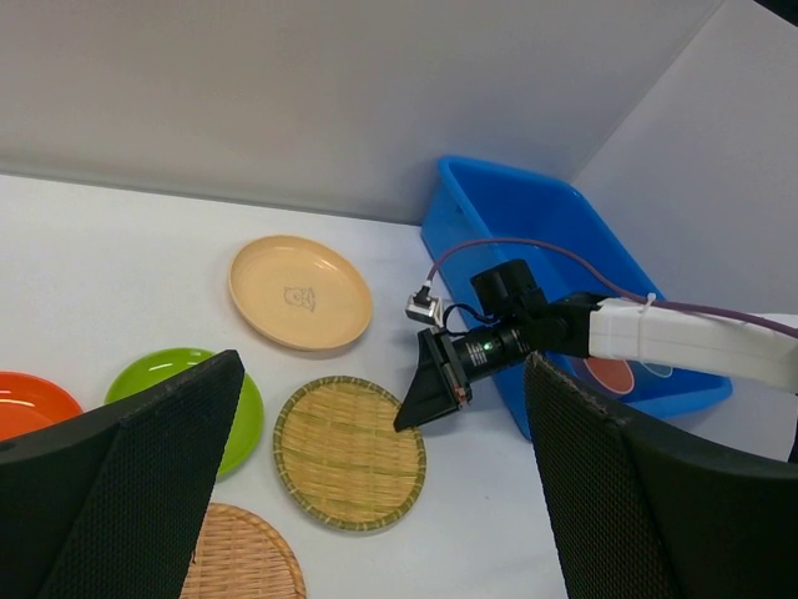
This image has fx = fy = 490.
Relative to the hand, does the orange plate near <34, 404> fall on the left or right? -> left
Quick one: depth of the orange plate near <34, 404> (inches)? Digits only. -> 17.3
